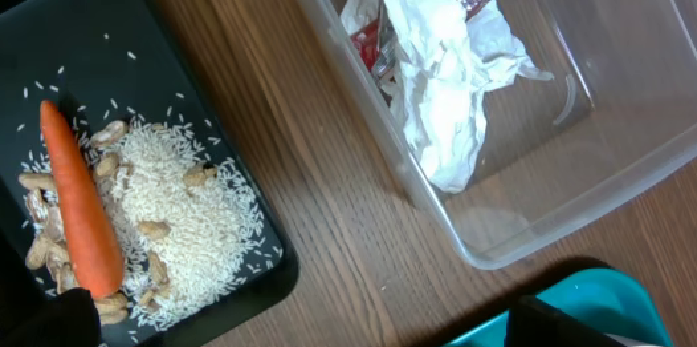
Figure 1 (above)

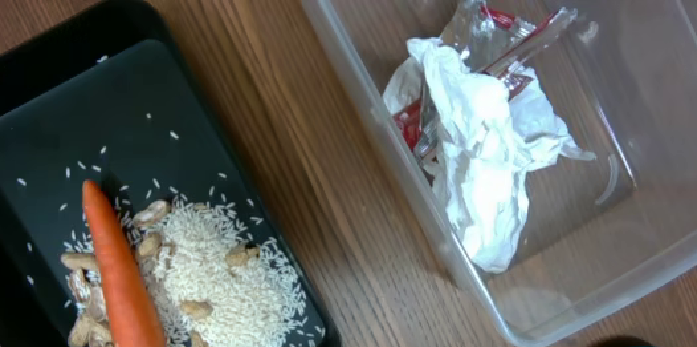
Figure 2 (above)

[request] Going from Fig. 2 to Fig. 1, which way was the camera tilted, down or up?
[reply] down
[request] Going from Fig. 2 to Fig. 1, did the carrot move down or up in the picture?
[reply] up
